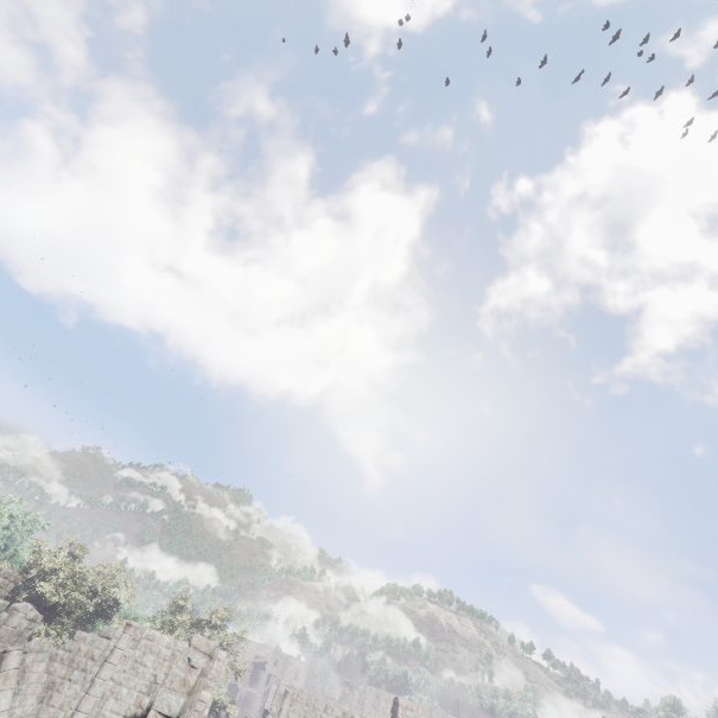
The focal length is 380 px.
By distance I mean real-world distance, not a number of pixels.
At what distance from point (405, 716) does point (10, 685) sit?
21337 millimetres

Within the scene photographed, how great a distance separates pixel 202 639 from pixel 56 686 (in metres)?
12.2

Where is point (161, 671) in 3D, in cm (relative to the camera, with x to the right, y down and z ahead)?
(-1008, 1596, 1923)

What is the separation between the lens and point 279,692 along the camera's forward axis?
30.6 m

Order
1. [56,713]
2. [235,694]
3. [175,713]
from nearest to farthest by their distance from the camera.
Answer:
[175,713] → [56,713] → [235,694]

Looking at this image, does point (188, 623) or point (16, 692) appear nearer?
point (16, 692)

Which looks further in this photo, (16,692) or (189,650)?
(16,692)

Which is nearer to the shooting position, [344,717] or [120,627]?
[120,627]

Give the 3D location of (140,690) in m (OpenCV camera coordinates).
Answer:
(-10.82, 16.40, 18.61)

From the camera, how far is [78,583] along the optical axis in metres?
25.4

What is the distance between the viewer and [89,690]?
17842mm

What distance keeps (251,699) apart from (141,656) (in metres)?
57.6

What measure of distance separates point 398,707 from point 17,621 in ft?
72.9

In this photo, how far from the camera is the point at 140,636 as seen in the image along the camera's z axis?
1972 centimetres

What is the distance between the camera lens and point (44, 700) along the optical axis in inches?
692

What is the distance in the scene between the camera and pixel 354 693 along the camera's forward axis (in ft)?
180

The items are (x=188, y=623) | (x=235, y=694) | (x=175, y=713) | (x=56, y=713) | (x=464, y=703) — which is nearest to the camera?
(x=175, y=713)

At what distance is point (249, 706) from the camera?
6018cm

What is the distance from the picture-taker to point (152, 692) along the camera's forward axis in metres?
18.7

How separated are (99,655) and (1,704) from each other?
19.2 feet

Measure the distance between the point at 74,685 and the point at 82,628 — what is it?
10126 millimetres

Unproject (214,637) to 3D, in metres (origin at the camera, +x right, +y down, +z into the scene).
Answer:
(-9.83, 18.90, 25.52)

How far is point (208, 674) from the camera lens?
1541 cm
